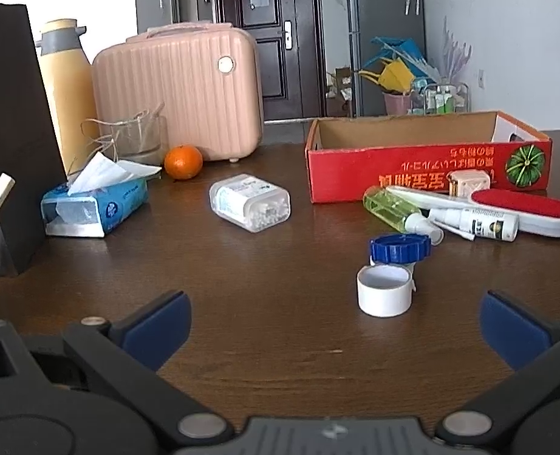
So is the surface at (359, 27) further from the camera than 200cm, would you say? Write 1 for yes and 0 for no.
1

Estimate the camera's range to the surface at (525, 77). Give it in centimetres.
149.6

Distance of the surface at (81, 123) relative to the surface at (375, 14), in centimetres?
283.0

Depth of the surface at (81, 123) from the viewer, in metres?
0.798

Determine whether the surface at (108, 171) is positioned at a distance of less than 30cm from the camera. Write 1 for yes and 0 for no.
0

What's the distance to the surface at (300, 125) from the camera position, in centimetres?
487.9

